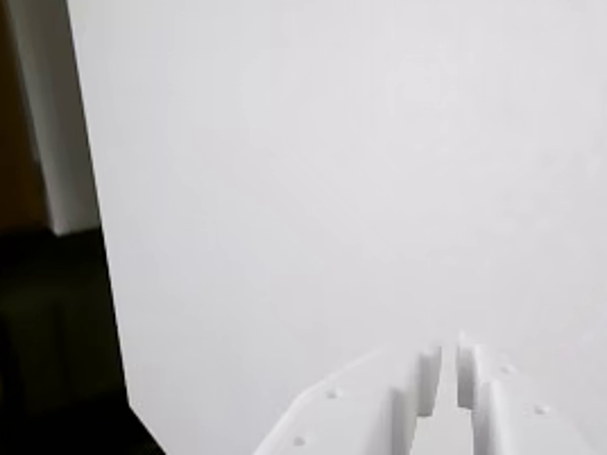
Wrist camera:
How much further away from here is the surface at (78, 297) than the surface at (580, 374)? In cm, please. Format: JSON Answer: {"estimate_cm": 206.8}
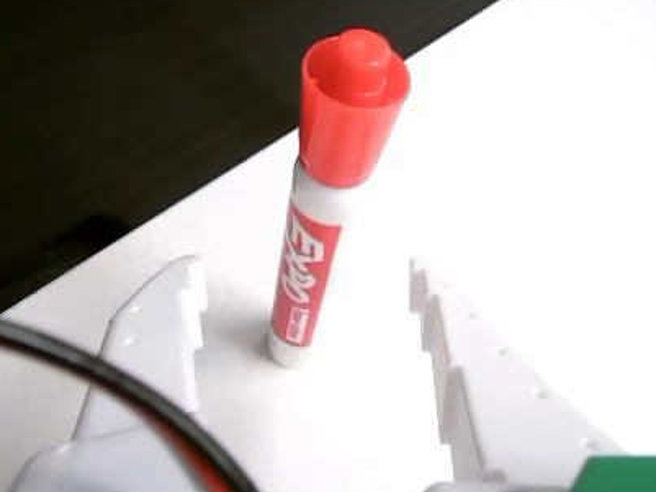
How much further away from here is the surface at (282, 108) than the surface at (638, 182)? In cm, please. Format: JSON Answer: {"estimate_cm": 80.0}
